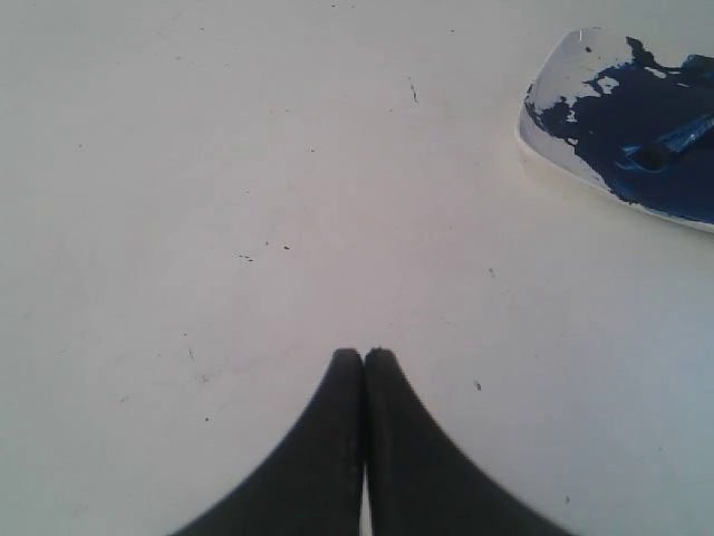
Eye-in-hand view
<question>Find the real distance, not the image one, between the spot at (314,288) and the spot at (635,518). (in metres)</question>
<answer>approximately 0.180 meters</answer>
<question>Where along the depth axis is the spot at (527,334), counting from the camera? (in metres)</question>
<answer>approximately 0.287 meters</answer>
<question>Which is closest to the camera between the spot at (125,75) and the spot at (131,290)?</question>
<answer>the spot at (131,290)</answer>
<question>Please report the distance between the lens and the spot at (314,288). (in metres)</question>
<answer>approximately 0.305 meters</answer>
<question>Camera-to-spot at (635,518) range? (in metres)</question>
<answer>approximately 0.222 meters</answer>
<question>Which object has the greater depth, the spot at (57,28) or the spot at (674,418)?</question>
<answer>the spot at (57,28)</answer>
